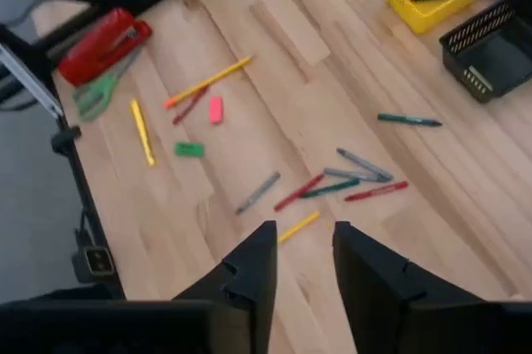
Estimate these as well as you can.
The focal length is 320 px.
### Fingertips: closer than 20 centimetres to the grey crayon at column 273, row 178? True or false?
False.

